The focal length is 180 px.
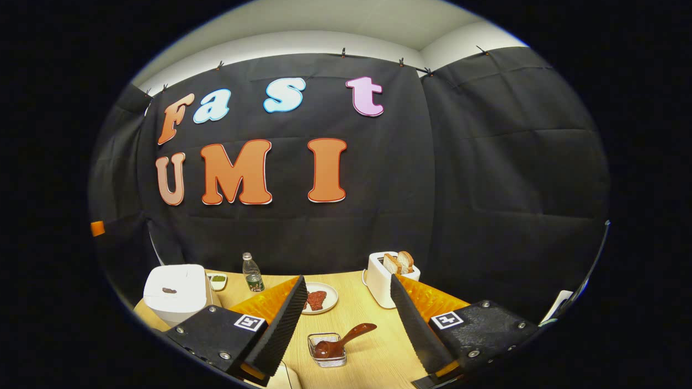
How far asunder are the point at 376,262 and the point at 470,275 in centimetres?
52.2

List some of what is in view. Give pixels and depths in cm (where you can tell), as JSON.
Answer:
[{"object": "small dish", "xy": [218, 280], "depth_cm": 55.4}, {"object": "rice cooker", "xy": [176, 292]}, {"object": "chopstick holder", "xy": [331, 361]}]

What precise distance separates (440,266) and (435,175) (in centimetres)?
56.1

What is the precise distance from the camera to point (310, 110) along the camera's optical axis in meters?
0.711

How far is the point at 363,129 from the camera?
77.3 cm

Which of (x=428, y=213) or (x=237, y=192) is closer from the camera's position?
(x=237, y=192)

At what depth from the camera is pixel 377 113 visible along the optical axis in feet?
2.541

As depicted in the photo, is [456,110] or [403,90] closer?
[456,110]

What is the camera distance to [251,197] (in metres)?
0.694

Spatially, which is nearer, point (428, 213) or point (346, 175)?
point (346, 175)

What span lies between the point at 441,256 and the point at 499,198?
0.454 metres

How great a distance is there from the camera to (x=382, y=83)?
2.509 ft

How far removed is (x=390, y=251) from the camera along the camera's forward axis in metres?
0.860

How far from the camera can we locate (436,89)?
78.8 cm

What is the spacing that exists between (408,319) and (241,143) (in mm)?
843

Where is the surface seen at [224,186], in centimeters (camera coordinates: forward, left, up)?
(65.7, 54.6, 4.4)

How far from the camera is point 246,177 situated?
67.9 centimetres

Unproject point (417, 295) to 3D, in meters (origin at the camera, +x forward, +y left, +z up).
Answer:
(0.095, -0.049, -0.078)
